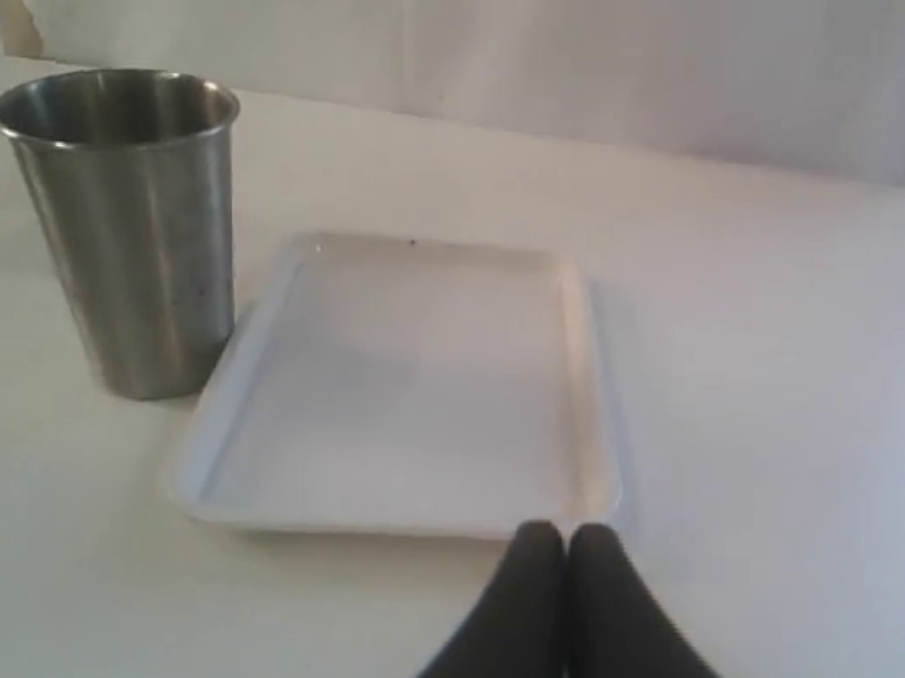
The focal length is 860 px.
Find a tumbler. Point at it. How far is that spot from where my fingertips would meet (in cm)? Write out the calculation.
Where the fingertips would meet: at (567, 622), depth ≈ 12.0 cm
Tumbler: at (131, 227), depth ≈ 33.0 cm
Forward = object depth − fingertip depth = 33.0 − 12.0 = 21.0 cm
Right of the fingertips ≈ -16.3 cm
Down from the fingertips ≈ -9.2 cm
Total distance = √(forward² + right² + down²) = √(21.0² + (-16.3)² + (-9.2)²) = 28.1 cm
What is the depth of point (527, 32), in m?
0.686
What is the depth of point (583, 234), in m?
0.590
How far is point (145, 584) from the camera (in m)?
0.309
